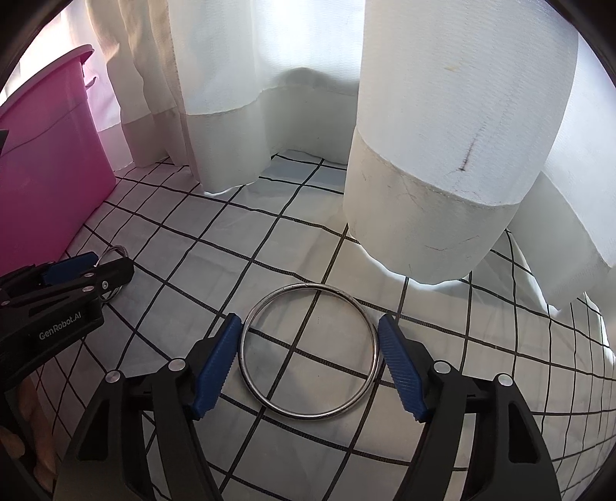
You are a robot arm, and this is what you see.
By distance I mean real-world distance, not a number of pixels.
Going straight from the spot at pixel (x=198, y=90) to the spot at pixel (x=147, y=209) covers 121 millimetres.
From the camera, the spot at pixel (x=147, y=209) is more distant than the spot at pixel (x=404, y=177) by 91 millimetres.
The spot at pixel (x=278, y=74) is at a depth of 149 millimetres.
